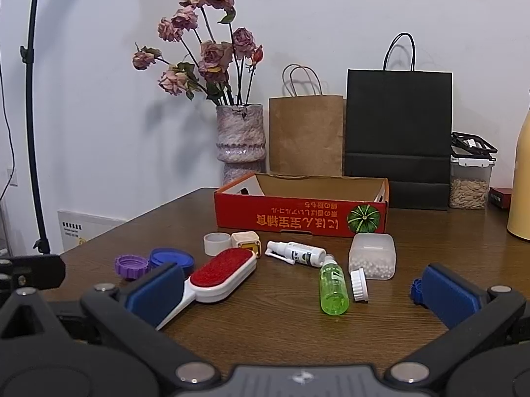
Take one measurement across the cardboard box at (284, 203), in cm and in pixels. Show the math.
Real size ≈ 32.3 cm
Opposite edges: (214, 201), (387, 208)
Apparent size = √((387 - 214)² + (208 - 201)²) = 173 px
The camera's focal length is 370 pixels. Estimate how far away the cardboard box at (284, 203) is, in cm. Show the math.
Distance from the camera = focal length × real size / apparent size = 370 × 32.3 / 173 = 69.1 cm
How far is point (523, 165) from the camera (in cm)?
60.0
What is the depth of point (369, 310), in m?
0.41
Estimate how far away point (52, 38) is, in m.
1.14
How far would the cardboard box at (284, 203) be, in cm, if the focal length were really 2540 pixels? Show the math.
Distance from the camera = focal length × real size / apparent size = 2540 × 32.3 / 173 = 474.2 cm
